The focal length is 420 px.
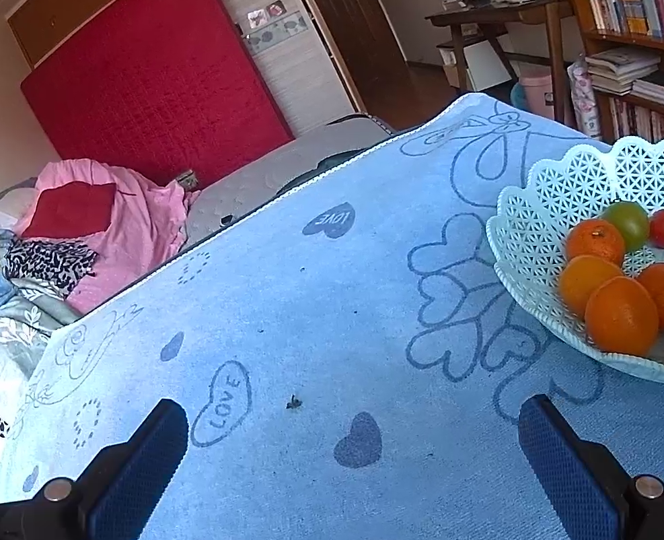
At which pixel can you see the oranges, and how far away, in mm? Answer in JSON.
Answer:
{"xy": [621, 314], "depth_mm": 152}

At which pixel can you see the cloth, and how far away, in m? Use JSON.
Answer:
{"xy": [330, 311], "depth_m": 0.332}

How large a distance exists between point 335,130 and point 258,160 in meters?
0.48

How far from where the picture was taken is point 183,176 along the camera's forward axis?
9.588 ft

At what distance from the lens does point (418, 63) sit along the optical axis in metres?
4.59

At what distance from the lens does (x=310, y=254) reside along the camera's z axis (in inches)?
16.36

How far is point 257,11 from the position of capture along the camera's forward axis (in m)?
2.84

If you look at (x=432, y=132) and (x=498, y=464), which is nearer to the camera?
(x=498, y=464)

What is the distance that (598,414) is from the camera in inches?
6.50

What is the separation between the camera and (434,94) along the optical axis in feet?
10.89

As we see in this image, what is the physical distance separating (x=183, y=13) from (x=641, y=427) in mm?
3260

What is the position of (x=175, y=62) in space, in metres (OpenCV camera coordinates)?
(-1.163, -1.524, 2.620)

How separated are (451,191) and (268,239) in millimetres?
227

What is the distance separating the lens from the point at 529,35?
2057 mm

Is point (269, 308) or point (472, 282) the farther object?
point (269, 308)

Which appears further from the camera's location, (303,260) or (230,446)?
(303,260)

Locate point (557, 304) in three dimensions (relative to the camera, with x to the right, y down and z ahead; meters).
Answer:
(0.125, 0.018, 0.206)

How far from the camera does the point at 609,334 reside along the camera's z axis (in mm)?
155

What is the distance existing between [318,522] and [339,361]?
11.7 centimetres
